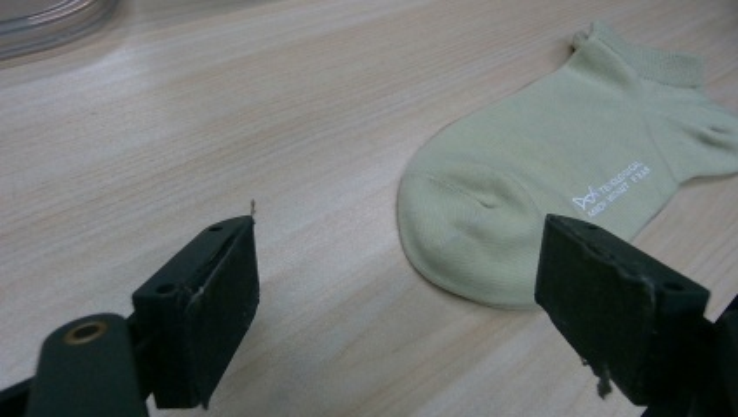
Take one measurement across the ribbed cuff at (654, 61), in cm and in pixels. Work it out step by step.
Real size ≈ 7.9 cm
Endpoints: (577, 33), (702, 78)
Size in the image = √((702 - 577)² + (78 - 33)²) = 133 px
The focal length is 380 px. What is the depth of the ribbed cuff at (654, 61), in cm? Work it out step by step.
Depth = focal length · real size / size in the image = 380 · 7.9 / 133 = 22.6 cm
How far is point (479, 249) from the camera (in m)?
0.135
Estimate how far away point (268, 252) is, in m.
0.121
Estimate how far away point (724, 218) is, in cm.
16.8
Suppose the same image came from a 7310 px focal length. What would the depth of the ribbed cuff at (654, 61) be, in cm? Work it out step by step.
Depth = focal length · real size / size in the image = 7310 · 7.9 / 133 = 434.2 cm
